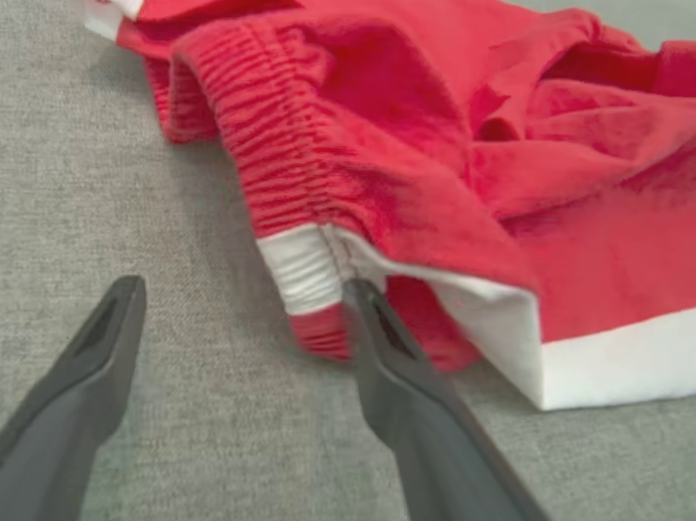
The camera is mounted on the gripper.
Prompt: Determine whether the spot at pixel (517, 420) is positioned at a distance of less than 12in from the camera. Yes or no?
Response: yes

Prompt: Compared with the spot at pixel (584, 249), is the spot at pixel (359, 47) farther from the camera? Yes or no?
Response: no

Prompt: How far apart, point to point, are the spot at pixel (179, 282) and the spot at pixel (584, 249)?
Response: 4.7in

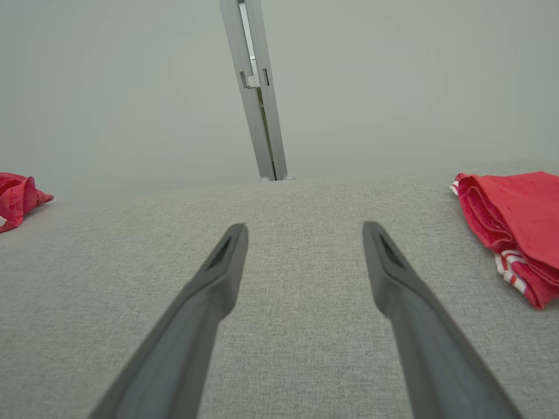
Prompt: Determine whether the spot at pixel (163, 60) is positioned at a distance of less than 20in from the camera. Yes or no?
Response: no

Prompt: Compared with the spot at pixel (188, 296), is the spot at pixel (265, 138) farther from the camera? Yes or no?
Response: yes

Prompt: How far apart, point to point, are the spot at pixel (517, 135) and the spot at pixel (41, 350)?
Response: 35.3in

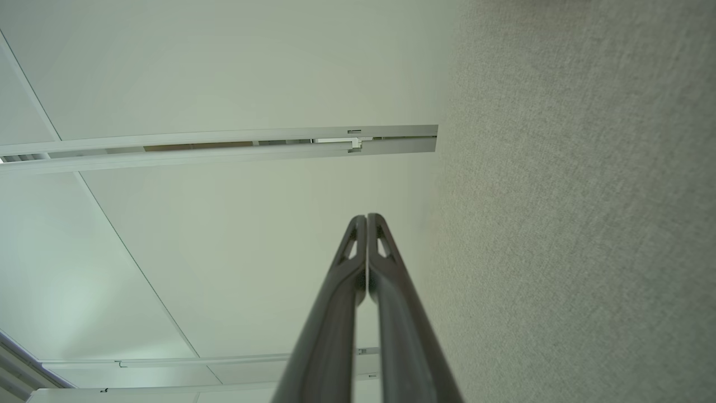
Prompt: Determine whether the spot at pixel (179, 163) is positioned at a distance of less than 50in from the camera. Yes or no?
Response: yes

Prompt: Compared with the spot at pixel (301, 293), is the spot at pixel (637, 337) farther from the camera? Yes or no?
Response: no

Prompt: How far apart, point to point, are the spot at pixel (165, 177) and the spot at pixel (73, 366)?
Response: 53.6in

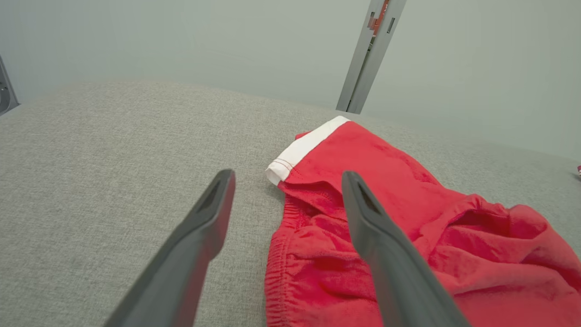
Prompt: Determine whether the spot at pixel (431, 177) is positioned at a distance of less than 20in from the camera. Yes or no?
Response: yes

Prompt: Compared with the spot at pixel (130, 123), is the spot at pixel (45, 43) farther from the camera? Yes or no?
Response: yes

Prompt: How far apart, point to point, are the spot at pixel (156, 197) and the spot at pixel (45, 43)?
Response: 30.6in

